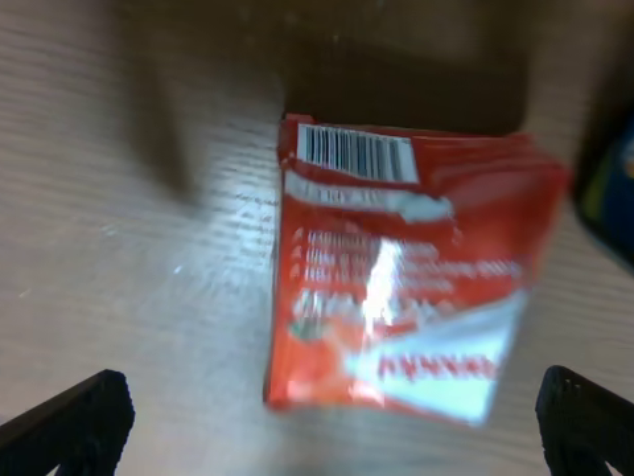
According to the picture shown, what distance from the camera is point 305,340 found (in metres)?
0.111

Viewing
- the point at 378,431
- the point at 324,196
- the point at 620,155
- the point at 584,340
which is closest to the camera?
the point at 324,196

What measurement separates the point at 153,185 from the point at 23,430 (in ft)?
0.249

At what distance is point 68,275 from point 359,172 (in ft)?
0.344

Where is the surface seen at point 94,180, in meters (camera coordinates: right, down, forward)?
(-0.065, -0.017, 0.126)

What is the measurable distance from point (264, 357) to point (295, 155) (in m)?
0.089

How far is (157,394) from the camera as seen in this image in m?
0.167

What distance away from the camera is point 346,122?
0.120m

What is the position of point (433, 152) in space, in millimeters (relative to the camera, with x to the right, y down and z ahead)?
(28, -20, 102)

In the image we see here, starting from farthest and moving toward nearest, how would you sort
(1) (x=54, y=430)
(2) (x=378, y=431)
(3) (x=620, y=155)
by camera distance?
(2) (x=378, y=431), (3) (x=620, y=155), (1) (x=54, y=430)

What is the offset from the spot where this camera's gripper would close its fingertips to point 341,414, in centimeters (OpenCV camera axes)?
(0.9, 3.8, 7.9)

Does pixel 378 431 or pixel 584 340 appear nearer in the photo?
pixel 584 340

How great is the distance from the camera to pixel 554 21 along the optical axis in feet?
0.356

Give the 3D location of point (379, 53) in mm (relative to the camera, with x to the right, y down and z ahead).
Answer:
(16, -48, 112)

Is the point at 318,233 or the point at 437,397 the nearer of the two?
the point at 318,233

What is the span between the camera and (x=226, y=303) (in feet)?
0.483

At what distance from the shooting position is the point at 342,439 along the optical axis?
0.181m

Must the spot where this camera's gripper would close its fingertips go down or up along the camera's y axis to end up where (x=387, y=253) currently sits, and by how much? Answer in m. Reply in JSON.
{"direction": "up", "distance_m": 0.030}

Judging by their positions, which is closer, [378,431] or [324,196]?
[324,196]

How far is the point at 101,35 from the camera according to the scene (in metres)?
0.108

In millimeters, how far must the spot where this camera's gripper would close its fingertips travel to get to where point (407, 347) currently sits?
29

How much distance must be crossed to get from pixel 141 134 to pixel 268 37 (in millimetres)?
44

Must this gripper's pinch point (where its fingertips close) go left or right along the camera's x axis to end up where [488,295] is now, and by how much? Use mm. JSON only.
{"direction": "right", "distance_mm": 41}

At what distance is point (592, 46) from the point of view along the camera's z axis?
112 mm

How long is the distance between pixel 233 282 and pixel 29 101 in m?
0.076

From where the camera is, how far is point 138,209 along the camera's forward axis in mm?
131
